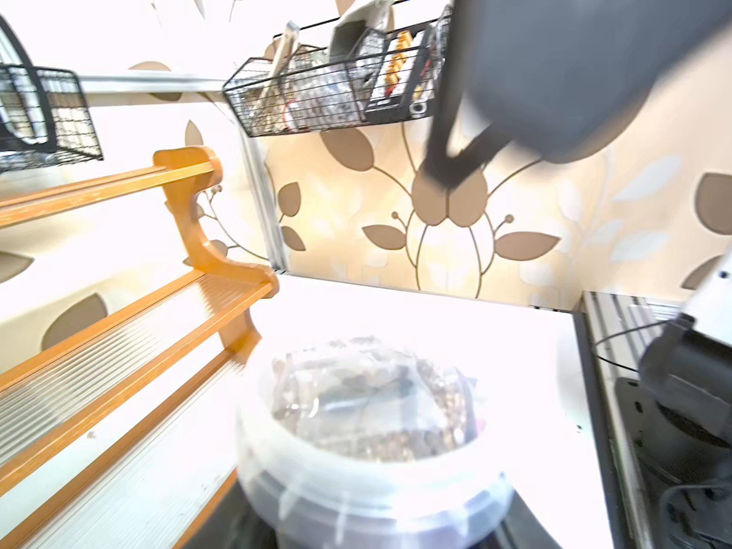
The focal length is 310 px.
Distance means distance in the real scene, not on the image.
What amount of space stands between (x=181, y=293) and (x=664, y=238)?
2.365ft

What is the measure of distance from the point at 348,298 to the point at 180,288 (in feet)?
1.016

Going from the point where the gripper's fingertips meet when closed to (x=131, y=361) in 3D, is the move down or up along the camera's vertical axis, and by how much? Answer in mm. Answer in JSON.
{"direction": "down", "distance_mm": 27}

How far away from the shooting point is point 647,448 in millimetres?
283

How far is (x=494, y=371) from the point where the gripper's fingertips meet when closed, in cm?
38.0

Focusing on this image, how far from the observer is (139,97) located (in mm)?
552

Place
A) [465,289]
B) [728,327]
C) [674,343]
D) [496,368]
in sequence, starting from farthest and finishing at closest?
[465,289] > [496,368] > [674,343] > [728,327]

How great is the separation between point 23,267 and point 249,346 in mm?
328

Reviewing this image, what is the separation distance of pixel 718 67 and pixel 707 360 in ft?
1.303

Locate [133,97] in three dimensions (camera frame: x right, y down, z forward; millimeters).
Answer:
(-405, -290, 543)

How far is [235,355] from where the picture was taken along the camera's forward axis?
504 millimetres

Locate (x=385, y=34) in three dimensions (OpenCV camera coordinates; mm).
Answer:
(30, -346, 470)

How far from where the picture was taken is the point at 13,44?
33.7cm

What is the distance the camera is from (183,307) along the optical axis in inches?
14.76

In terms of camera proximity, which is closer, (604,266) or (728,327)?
(728,327)

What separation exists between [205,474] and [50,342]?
0.345m

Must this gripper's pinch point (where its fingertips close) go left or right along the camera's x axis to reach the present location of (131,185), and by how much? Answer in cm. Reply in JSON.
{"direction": "left", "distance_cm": 21.3}

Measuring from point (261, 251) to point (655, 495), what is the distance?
0.820 meters

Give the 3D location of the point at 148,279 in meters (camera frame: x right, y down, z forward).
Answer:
(-0.413, 0.009, 0.591)

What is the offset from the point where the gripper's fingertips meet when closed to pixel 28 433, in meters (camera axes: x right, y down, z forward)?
(-0.250, 0.059, 0.135)

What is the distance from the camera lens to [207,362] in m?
0.511

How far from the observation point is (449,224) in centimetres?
62.4

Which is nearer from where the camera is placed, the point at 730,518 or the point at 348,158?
the point at 730,518

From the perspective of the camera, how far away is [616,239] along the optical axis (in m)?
0.505

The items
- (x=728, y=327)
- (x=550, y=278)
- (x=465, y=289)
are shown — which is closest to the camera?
(x=728, y=327)

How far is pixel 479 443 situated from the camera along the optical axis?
0.074 m

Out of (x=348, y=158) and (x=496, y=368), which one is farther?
(x=348, y=158)
